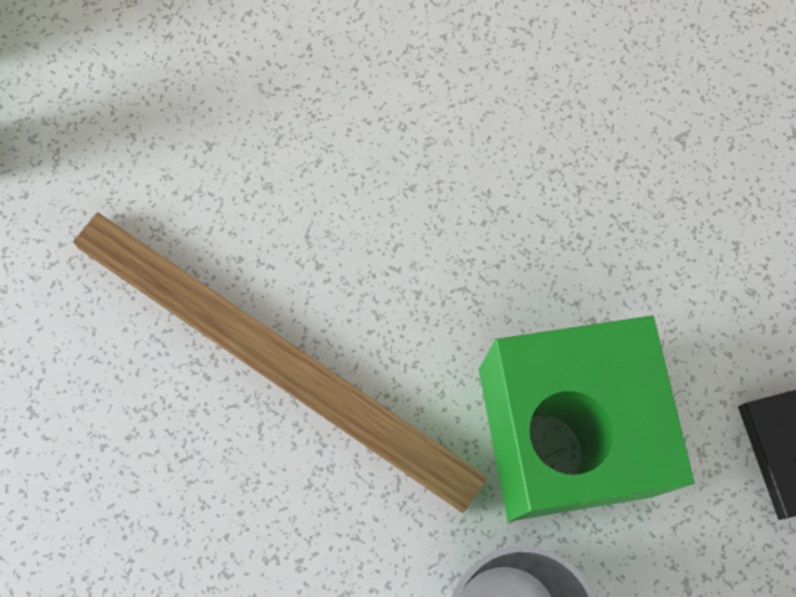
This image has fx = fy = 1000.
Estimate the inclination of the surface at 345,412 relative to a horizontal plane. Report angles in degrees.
0
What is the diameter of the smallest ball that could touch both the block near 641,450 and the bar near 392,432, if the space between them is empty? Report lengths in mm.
7
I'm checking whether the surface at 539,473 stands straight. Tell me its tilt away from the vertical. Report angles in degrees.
90
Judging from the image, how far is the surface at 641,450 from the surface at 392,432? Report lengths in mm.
111
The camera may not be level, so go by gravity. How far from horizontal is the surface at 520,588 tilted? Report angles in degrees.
0
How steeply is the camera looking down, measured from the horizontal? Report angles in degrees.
73
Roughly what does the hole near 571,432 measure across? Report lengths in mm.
34
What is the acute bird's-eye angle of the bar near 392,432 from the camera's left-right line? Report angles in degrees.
34
